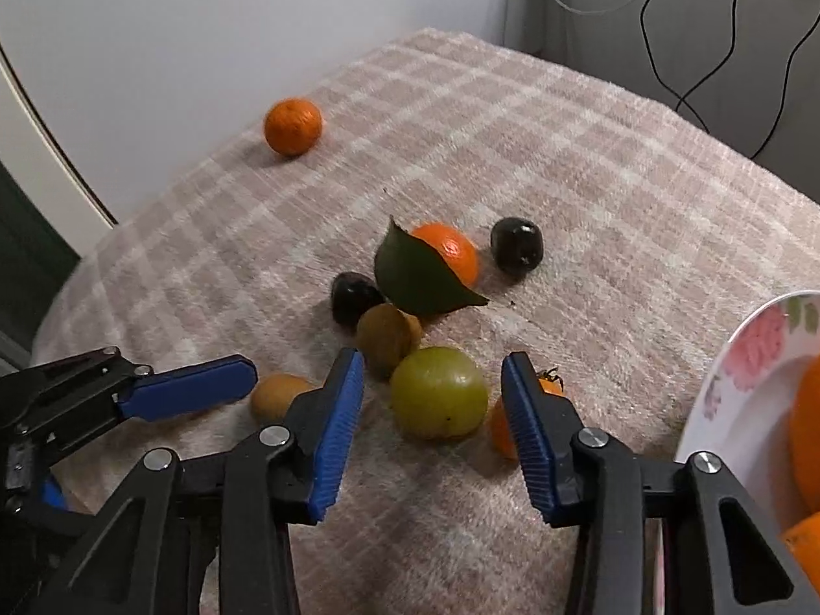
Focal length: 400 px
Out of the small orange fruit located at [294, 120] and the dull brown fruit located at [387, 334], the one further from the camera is the small orange fruit.
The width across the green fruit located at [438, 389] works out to 33 millimetres.
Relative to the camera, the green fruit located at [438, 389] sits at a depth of 123 millimetres.
